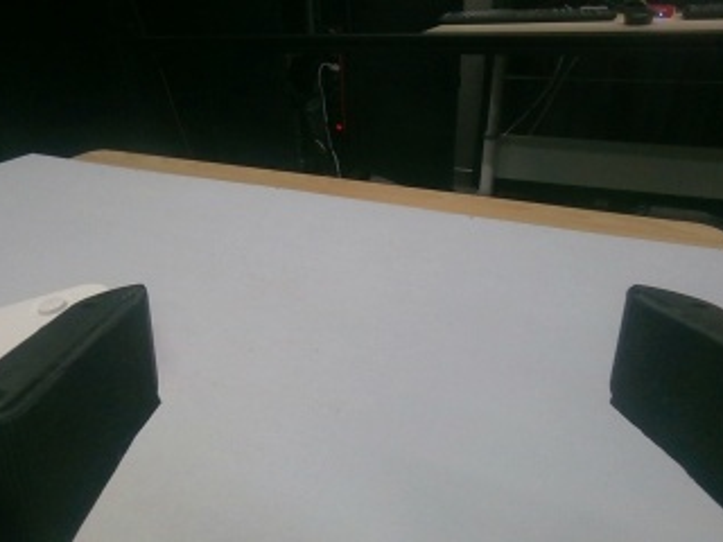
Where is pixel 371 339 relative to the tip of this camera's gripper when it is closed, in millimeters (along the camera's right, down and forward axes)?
(5, 31, 169)

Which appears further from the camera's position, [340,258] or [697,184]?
[697,184]

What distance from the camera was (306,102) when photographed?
5.946 feet

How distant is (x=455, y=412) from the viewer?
232mm

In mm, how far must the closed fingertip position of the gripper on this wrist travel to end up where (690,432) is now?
63

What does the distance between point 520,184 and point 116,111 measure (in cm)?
142.6

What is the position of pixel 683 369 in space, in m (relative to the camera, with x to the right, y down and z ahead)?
(0.051, 0.016, 0.082)

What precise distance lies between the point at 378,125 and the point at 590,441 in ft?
6.678

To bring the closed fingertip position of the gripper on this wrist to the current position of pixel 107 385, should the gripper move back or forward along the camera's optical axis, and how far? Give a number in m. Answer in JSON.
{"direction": "back", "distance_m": 0.042}

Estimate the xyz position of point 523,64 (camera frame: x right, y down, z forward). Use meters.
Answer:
(0.614, -0.792, 1.921)

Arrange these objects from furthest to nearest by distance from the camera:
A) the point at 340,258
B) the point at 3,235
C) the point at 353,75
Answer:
1. the point at 353,75
2. the point at 3,235
3. the point at 340,258

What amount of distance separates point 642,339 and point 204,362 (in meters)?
0.225

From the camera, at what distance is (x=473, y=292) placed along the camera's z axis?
322 mm

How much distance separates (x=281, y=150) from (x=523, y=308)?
1563 mm

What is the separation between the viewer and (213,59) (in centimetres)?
164.4

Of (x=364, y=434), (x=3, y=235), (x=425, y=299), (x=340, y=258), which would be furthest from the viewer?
(x=3, y=235)

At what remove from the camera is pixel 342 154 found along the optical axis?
2.182m

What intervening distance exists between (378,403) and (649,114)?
6.493 ft

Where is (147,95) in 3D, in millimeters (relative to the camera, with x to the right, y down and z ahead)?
(-670, -550, 1489)

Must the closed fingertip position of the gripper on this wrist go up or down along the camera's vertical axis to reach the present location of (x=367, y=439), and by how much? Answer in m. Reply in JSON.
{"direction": "down", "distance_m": 0.067}

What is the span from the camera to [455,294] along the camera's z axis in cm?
32.1

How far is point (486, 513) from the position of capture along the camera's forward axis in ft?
0.617

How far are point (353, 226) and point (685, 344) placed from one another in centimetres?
34.0

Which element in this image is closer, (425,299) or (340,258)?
(425,299)

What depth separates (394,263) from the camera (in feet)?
1.174

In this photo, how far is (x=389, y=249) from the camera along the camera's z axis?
376mm

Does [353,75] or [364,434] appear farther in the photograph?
[353,75]
